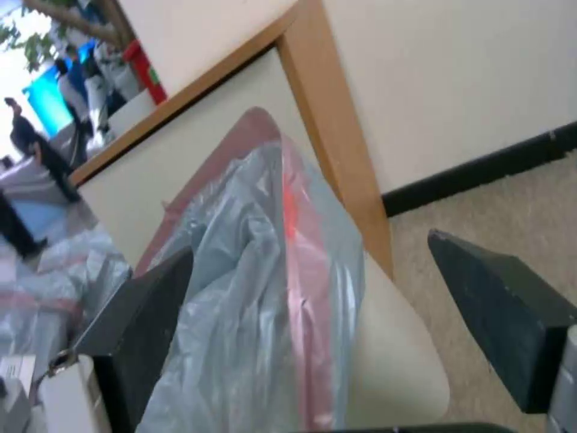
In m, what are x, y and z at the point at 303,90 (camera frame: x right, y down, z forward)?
(0.014, -0.094, 0.288)

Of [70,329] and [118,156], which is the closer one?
[118,156]

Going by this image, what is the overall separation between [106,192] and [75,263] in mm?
444

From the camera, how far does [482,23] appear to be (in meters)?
0.47

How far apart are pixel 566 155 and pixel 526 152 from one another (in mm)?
60

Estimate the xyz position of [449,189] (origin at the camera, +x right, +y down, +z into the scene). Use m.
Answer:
(0.333, -0.043, 0.602)

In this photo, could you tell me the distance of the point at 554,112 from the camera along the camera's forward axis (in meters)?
0.50

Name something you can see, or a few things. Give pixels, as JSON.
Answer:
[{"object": "bag", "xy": [259, 288]}]

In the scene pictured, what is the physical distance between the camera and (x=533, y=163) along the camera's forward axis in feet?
1.78

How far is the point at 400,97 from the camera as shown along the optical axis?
0.55 meters

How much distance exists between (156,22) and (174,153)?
14.24 inches

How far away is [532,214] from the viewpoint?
0.48 metres

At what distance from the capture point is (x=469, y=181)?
0.59 m

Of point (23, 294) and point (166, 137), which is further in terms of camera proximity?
point (23, 294)

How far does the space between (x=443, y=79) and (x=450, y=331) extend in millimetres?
329

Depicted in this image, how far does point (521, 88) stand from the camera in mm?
495

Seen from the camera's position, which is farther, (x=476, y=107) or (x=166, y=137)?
(x=476, y=107)

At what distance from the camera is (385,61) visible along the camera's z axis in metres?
0.52
